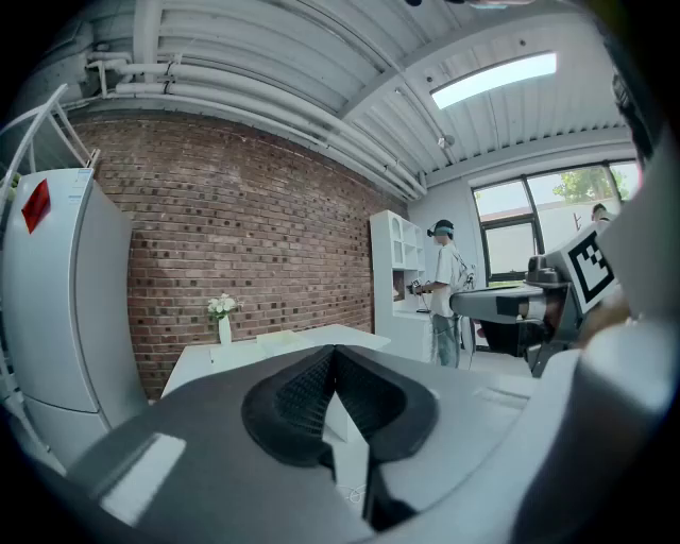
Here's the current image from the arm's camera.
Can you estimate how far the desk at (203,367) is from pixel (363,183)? 2.38 meters
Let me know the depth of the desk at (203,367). 0.56 meters
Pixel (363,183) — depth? 1.98 meters
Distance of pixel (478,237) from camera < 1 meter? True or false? false
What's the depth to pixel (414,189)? 2.32 meters
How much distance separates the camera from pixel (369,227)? 1.95 meters
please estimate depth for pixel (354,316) 1.66 meters
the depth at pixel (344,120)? 1.23 meters
